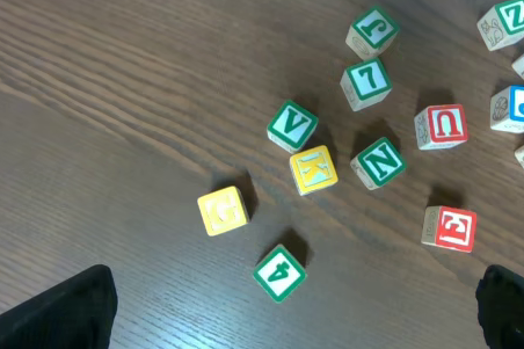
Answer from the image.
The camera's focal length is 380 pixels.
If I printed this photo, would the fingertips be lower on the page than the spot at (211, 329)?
No.
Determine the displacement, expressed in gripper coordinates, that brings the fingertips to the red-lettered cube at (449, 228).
11.8 cm to the right; 10.3 cm down; 15.9 cm forward.
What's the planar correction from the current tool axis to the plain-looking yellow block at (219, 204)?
5.5 cm to the left; 8.5 cm down.
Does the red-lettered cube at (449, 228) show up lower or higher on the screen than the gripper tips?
Higher.
